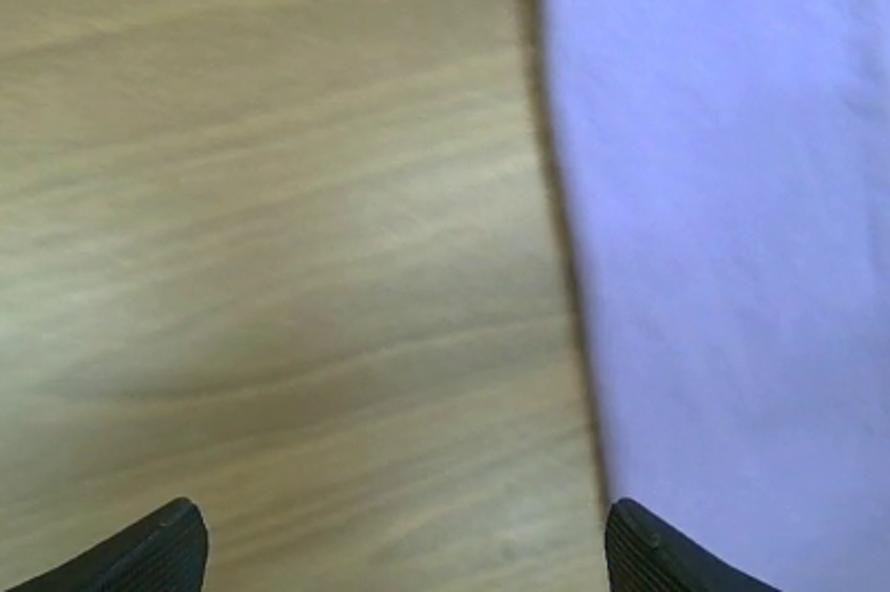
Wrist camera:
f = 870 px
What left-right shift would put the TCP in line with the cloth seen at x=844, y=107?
Right 13.4 centimetres.

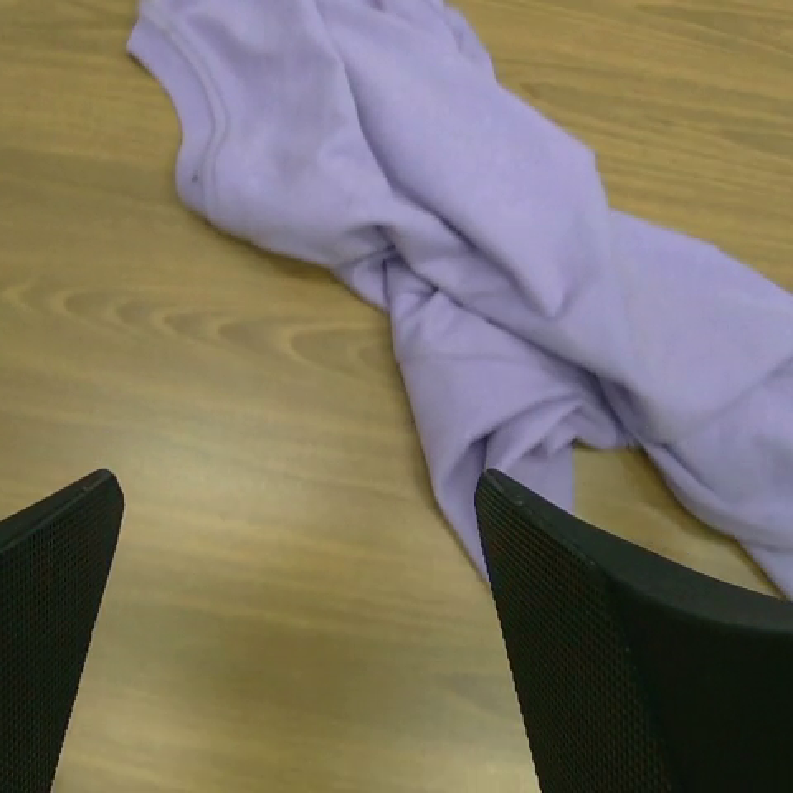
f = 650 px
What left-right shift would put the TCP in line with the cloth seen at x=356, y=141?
Right 2.3 centimetres.

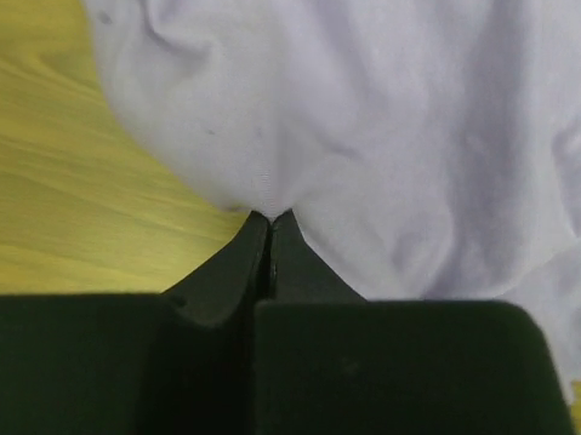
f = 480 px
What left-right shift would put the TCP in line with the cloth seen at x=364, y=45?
Right 3.7 centimetres.

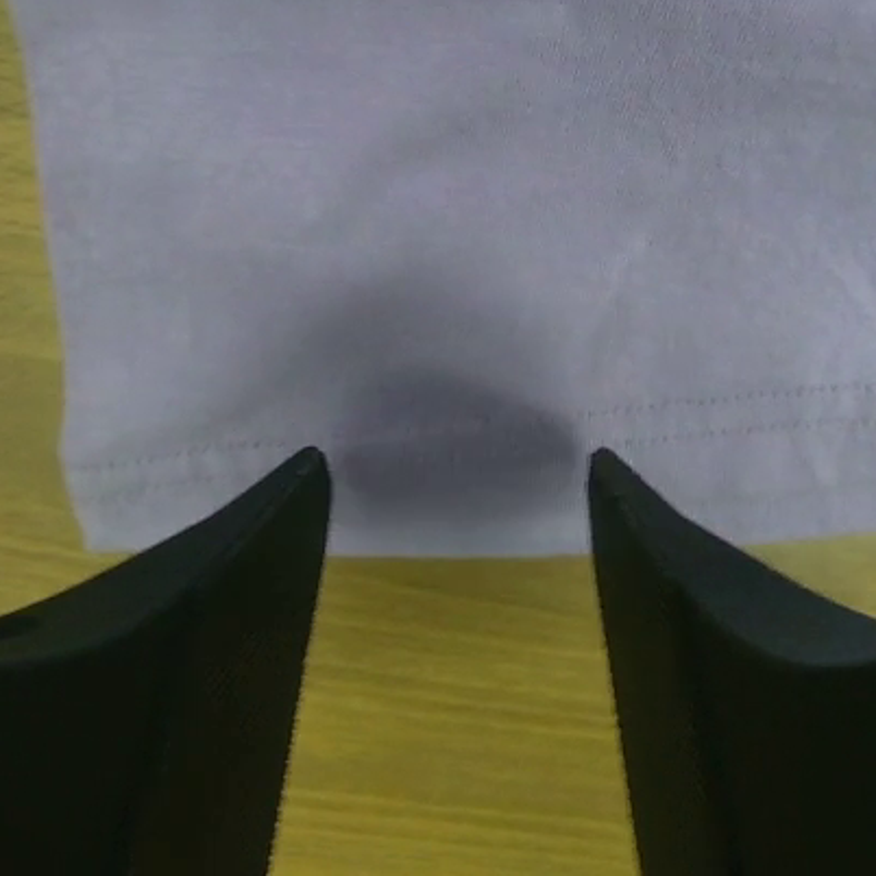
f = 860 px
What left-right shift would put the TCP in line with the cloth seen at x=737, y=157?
Right 4.8 centimetres.

